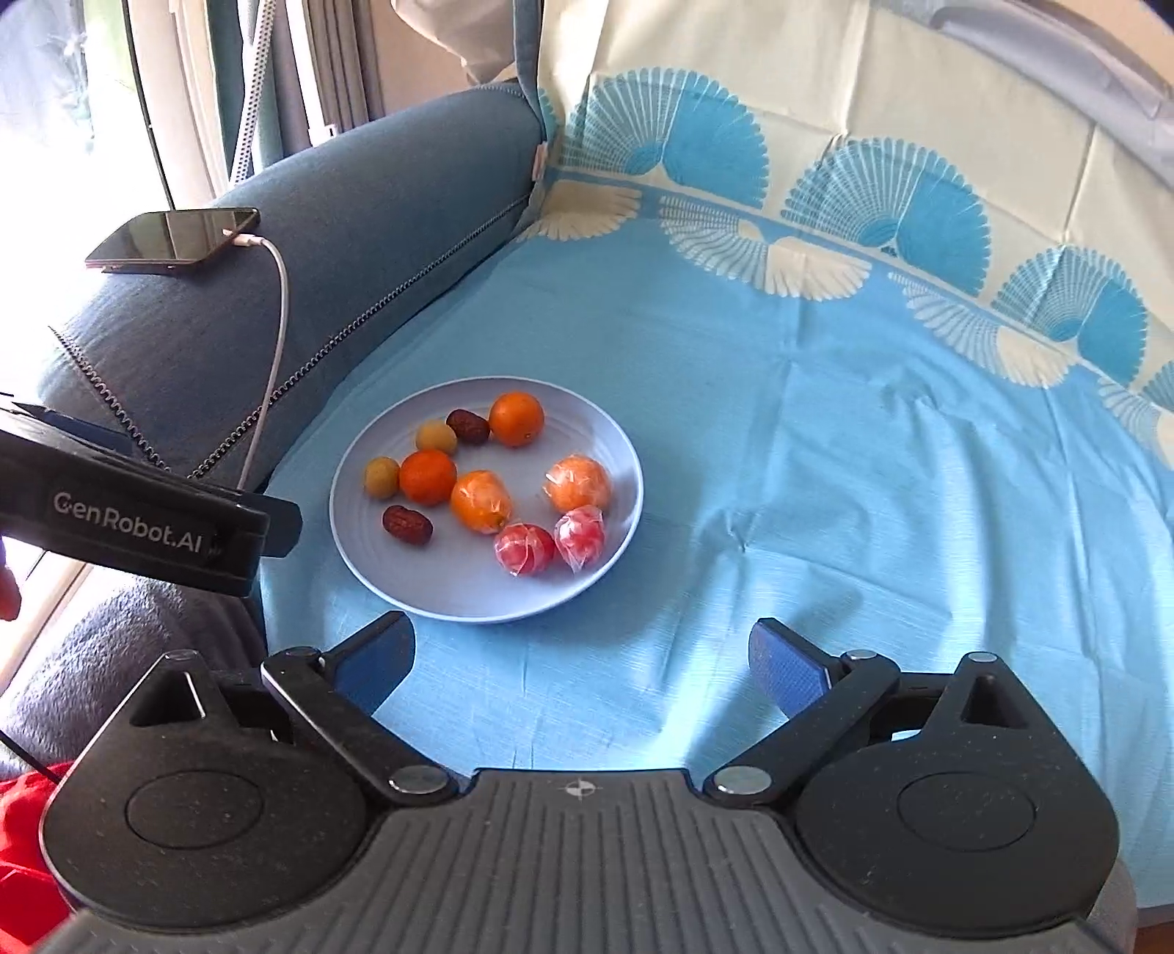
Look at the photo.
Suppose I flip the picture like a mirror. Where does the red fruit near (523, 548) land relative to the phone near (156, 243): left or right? Left
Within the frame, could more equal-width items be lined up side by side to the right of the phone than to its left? Yes
